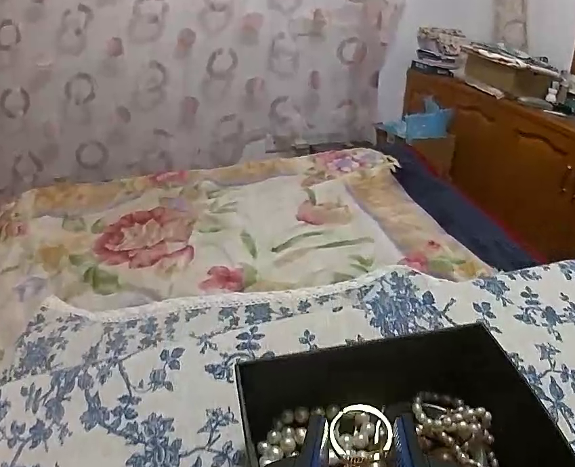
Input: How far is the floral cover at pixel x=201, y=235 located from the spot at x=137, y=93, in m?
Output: Close to 1.135 m.
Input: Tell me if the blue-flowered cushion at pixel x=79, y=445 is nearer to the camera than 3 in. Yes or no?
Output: no
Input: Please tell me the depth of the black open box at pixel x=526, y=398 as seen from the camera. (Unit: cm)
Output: It's roughly 15.6 cm from the lens.
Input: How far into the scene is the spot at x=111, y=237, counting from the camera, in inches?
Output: The depth is 38.5 in.
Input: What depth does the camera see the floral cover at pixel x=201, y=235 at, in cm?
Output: Depth: 96.0 cm.
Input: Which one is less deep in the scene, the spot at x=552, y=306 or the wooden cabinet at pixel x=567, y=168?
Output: The spot at x=552, y=306, I think.
